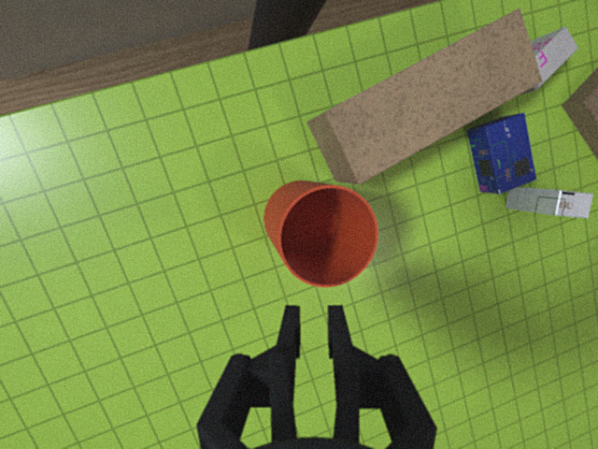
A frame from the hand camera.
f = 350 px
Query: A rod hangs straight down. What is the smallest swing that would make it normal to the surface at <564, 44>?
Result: 0 degrees.
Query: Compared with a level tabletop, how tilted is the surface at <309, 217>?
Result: 0 degrees.
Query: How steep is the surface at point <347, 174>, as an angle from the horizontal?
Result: 90 degrees.
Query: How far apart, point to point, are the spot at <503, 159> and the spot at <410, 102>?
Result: 11.7 centimetres.
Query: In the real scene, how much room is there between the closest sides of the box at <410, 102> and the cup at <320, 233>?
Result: 1.1 centimetres.
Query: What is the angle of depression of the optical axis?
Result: 75 degrees.
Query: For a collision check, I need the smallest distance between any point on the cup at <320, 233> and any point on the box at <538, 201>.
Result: 16.9 centimetres.
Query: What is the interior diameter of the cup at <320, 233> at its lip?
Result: 6.1 centimetres.
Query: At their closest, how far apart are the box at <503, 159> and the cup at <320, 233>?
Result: 13.7 centimetres.
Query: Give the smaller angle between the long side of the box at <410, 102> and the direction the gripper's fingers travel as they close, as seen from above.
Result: 27 degrees.
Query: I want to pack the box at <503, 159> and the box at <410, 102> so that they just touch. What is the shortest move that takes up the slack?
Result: 1.7 centimetres.
